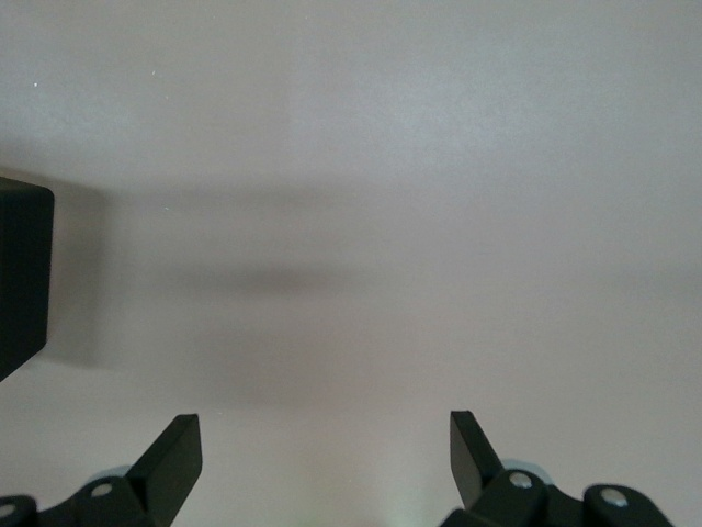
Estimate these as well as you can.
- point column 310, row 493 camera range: 63.3 cm
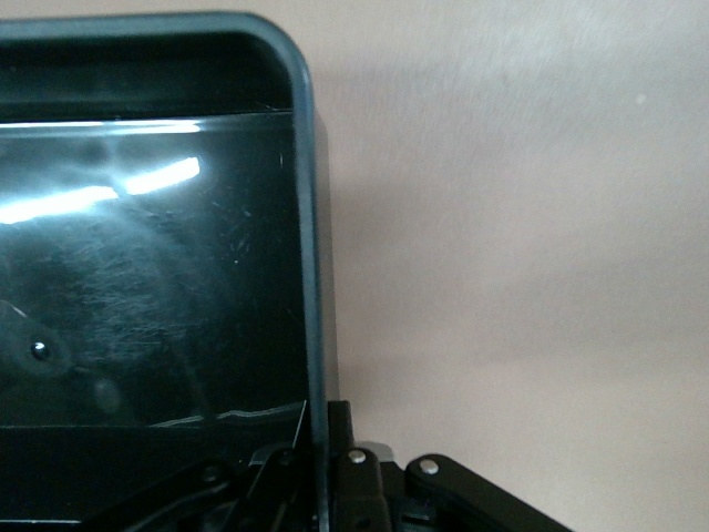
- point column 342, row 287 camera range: 21.1 cm
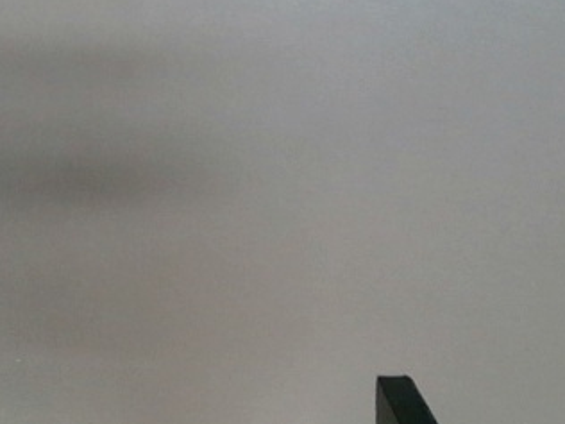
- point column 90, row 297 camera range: 61.1 cm
